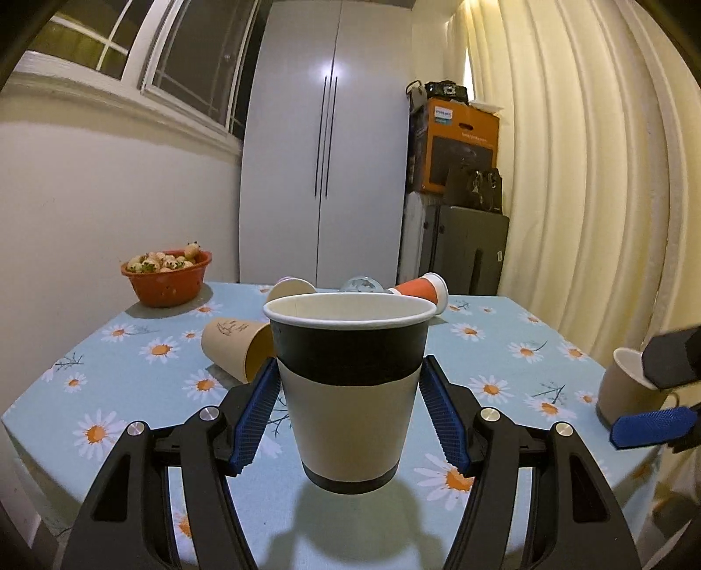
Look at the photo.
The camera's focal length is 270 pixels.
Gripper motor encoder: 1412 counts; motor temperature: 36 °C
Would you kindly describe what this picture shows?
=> A gripper holds a paper cup above a table with a floral cloth, with more cups and a basket on the table and a tall cupboard, stacked luggage and boxes, and curtains behind it.
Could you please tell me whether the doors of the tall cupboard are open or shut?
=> They are shut.
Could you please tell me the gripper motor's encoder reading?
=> 1412 counts
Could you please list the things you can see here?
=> I can see a gripper, several cups, a basket of small pale items, a table with a patterned cloth, a cupboard, curtains, windows, a suitcase and an orange and black box.
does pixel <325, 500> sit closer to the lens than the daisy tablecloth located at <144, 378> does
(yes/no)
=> yes
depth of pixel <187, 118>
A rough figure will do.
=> about 76 centimeters
